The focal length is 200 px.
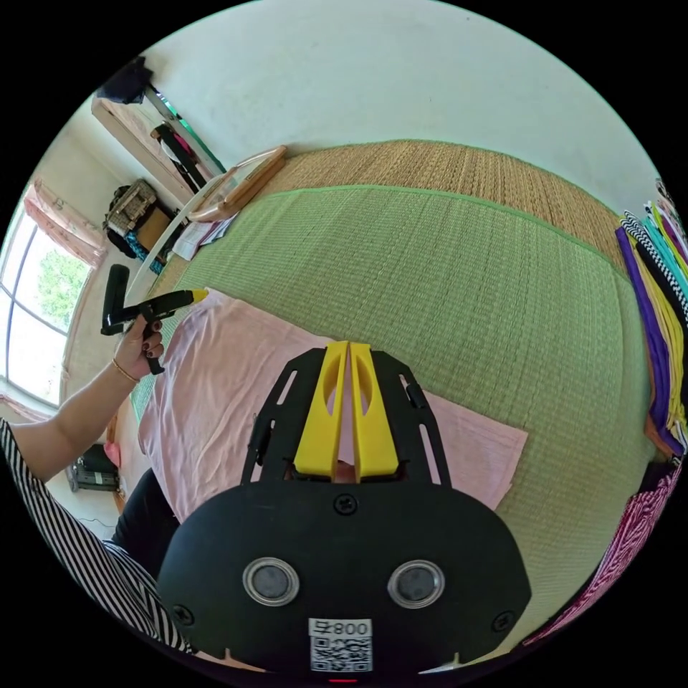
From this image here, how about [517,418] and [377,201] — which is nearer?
[517,418]

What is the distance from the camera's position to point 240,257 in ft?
1.49

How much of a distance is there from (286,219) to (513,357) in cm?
55.1

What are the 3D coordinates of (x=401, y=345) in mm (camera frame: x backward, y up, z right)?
(-254, 6, 70)

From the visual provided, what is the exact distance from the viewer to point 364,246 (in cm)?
32.4

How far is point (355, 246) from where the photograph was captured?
331 millimetres

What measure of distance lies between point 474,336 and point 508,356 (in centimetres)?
5.2

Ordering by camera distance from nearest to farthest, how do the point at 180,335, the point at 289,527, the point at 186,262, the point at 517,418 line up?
the point at 289,527 < the point at 517,418 < the point at 180,335 < the point at 186,262

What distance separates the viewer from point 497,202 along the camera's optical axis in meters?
0.26

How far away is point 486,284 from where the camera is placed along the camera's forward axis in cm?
23.9

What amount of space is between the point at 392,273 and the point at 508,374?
21.5 centimetres

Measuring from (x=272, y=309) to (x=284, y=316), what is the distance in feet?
0.12

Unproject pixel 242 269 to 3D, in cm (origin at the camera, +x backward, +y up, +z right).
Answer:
(-43.1, 19.6, -25.7)

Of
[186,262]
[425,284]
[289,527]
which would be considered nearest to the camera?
[289,527]

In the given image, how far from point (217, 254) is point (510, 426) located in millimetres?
798

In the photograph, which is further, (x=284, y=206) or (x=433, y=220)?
(x=284, y=206)

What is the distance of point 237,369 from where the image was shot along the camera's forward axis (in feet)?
1.08

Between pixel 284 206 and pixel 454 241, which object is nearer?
pixel 454 241

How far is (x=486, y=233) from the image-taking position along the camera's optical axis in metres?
0.26

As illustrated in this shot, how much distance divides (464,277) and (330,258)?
0.23 m

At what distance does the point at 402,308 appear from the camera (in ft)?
0.88

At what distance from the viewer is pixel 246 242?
468 millimetres

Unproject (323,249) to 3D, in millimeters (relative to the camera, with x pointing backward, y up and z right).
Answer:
(-353, 192, -45)
